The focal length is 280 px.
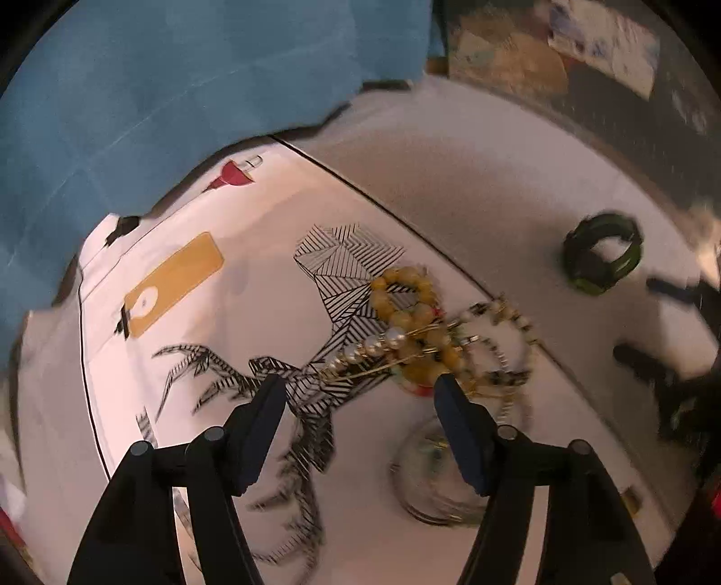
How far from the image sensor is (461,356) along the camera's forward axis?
148 millimetres

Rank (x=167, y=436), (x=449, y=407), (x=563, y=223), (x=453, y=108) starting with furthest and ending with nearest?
(x=453, y=108) → (x=563, y=223) → (x=167, y=436) → (x=449, y=407)

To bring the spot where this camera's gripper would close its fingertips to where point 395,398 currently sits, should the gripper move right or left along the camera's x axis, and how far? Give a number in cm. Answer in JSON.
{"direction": "right", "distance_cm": 2.1}

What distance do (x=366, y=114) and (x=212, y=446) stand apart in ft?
1.25

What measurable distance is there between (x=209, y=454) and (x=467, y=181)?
0.881 feet

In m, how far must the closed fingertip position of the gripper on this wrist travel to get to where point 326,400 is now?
0.03

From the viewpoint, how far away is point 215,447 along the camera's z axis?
0.07 metres

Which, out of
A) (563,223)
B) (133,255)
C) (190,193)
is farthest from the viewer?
(190,193)

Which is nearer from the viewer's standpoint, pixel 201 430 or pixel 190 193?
pixel 201 430

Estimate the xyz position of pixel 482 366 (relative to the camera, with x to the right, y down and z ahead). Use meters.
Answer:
(0.073, 0.036, 0.150)

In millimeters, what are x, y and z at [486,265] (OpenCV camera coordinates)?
(92, -29, 182)

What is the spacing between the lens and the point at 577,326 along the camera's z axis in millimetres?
153

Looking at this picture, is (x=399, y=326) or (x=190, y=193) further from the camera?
(x=190, y=193)

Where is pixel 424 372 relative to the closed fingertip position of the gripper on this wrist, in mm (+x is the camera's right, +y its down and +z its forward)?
(37, 3, 18)

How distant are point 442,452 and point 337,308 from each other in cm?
10.8

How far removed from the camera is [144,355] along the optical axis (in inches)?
6.76

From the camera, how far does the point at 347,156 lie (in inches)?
10.10

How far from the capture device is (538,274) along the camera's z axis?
6.88 inches

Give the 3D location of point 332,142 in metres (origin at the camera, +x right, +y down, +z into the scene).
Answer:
(-0.029, -0.183, 0.272)

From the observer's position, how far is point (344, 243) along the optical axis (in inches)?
7.91

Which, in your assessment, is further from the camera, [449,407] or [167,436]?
[167,436]

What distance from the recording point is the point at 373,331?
0.550ft

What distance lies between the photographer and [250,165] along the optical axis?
10.61 inches

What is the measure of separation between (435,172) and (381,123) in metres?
0.12

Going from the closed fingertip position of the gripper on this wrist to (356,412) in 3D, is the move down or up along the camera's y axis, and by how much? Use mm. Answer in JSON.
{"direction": "down", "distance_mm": 24}

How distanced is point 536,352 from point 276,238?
0.677ft
